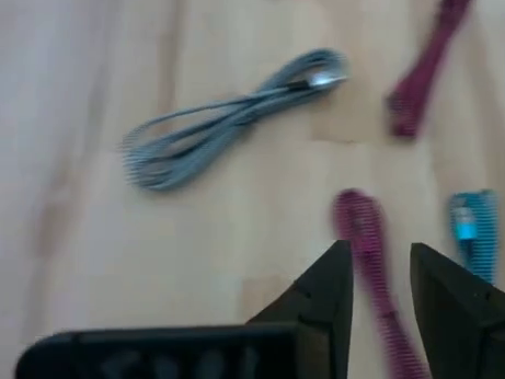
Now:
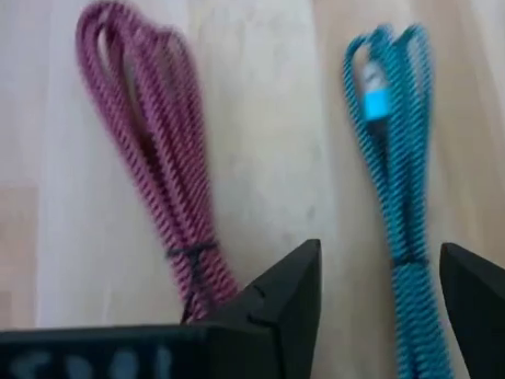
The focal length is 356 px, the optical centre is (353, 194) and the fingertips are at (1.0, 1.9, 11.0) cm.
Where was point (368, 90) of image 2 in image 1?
[460, 223]
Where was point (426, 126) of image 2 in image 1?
[497, 248]
